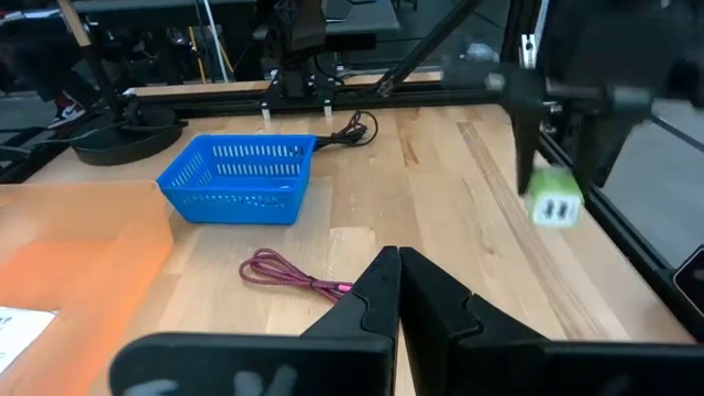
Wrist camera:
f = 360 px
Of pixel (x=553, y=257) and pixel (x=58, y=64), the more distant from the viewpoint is pixel (x=58, y=64).
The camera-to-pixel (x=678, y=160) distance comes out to 1.916 m.
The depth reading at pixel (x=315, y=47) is 0.574 m.
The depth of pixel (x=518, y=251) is 0.347 m.
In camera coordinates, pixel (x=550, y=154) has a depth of 0.483 m.
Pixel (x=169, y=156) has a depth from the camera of 0.525 m.
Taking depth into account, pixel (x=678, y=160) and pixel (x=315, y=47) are 2.262 m apart.
